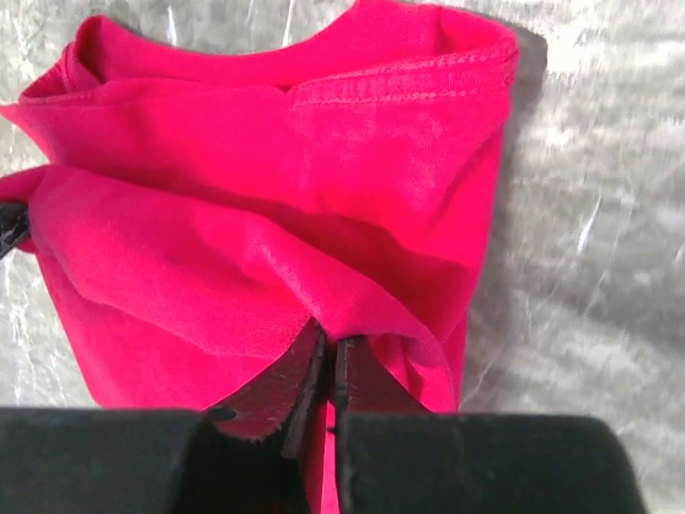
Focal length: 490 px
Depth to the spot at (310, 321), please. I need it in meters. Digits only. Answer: 0.136
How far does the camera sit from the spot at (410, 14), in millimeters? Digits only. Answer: 143
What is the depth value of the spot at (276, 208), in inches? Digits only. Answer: 7.4
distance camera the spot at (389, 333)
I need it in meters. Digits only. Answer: 0.144
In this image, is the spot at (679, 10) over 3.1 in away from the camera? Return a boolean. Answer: true
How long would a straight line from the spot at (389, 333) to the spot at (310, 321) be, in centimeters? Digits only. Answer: 2.5
